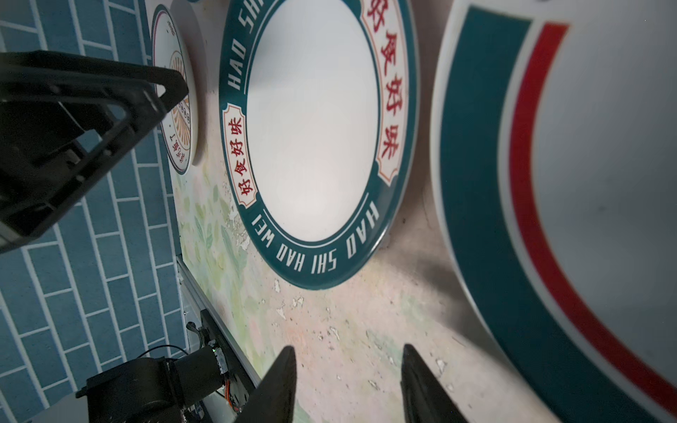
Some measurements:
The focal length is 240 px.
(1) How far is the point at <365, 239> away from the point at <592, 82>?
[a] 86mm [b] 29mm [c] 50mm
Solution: a
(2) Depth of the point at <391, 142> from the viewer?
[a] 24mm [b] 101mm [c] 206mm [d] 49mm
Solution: b
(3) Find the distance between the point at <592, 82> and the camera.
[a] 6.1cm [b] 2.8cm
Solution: a
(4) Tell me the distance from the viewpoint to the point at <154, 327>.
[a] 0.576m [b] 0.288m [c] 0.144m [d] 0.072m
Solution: a
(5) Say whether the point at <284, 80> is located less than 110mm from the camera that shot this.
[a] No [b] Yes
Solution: a
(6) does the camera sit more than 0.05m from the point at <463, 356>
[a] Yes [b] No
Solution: a
